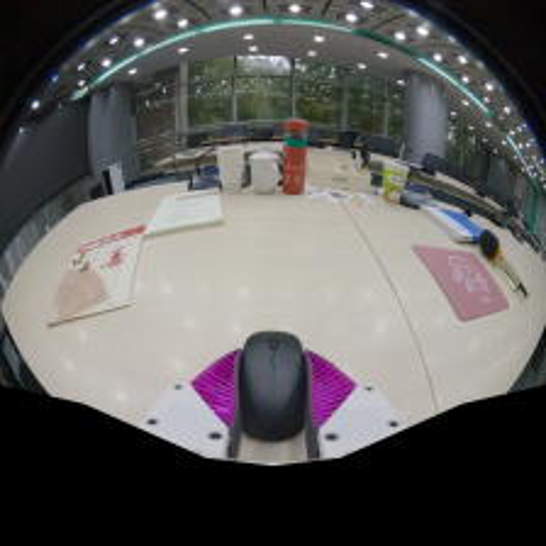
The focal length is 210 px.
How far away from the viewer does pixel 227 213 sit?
0.480 m

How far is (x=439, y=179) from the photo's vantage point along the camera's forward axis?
1.545 m

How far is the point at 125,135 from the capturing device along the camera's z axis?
3336mm

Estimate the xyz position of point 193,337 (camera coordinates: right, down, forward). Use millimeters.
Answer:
(-89, 73, 220)

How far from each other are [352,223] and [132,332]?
0.462 meters

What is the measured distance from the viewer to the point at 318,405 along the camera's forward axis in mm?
87

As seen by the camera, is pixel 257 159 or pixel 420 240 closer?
pixel 420 240

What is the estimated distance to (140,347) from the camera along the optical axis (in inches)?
7.92

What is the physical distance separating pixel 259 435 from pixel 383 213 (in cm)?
57.5

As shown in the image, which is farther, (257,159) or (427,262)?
(257,159)

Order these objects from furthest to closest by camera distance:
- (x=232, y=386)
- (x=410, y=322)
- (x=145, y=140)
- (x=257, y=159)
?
(x=145, y=140)
(x=257, y=159)
(x=410, y=322)
(x=232, y=386)

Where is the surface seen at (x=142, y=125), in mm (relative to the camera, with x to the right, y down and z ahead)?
(-3314, -3717, 3573)

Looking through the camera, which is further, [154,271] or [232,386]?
[154,271]

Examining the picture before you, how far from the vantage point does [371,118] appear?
404.6 centimetres

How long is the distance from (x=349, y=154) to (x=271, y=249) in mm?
607

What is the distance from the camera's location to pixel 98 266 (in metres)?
0.314

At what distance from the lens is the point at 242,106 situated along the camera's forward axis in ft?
12.675

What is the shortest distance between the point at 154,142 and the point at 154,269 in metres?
5.633

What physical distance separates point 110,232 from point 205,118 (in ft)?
17.005

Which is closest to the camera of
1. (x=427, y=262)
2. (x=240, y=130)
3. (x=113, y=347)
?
(x=113, y=347)

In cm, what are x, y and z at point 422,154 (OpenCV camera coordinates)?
(286.7, -225.3, 281.2)

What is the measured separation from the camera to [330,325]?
0.774ft

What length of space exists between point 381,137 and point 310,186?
127.65 inches
